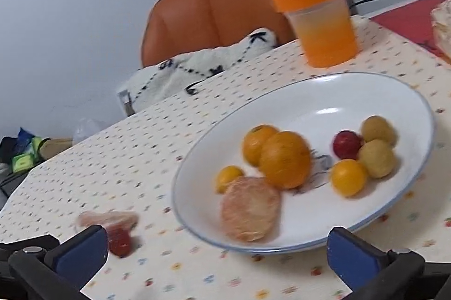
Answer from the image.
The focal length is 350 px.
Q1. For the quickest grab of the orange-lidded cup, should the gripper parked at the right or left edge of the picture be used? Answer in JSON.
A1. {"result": "right"}

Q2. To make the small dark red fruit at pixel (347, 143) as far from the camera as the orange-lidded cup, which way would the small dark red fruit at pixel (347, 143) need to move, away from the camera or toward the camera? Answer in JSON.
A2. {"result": "away from the camera"}

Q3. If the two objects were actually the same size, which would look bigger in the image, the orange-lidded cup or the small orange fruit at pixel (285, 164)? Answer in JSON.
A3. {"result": "the small orange fruit"}

